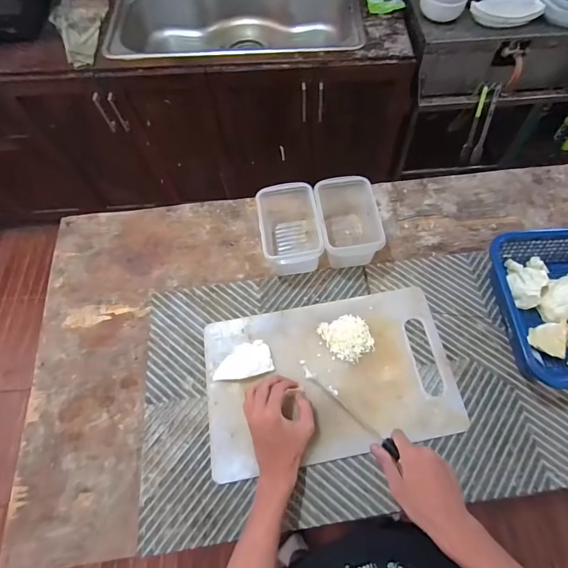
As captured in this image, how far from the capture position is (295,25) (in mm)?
1428

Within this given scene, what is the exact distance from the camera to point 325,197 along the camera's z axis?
2.642ft

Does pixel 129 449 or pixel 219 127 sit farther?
pixel 219 127

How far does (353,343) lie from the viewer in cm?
62.7

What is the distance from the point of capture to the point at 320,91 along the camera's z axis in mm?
1191

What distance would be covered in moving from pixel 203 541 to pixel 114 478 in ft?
0.540

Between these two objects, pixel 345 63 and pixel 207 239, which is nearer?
pixel 207 239

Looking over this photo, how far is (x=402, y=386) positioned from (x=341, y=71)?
98.6 centimetres

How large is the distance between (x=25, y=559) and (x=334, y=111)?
1.315 m

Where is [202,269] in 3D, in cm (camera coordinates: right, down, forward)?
(-15.4, -3.1, 74.0)

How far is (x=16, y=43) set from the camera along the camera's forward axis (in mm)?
1313

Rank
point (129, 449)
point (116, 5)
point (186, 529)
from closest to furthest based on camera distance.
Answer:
1. point (186, 529)
2. point (129, 449)
3. point (116, 5)

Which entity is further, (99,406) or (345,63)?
(345,63)

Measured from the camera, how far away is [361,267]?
705 millimetres

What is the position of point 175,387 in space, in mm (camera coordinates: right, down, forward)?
(-175, 170, 644)

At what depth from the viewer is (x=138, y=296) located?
725 millimetres

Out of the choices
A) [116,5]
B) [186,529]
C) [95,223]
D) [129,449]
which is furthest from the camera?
[116,5]

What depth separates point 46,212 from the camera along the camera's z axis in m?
1.898

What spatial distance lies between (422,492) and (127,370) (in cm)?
50.0

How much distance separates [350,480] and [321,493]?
1.84 inches

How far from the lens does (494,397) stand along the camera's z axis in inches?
23.15

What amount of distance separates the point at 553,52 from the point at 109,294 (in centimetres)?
162.2

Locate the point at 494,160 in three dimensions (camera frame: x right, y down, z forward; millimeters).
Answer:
(957, -561, 1600)
